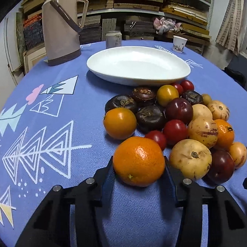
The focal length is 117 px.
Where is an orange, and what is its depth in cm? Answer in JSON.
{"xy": [139, 161], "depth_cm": 8.7}
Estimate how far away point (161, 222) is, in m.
0.088
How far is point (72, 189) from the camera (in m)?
0.066
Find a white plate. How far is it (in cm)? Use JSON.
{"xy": [139, 65], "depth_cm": 28.0}
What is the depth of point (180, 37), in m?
0.439
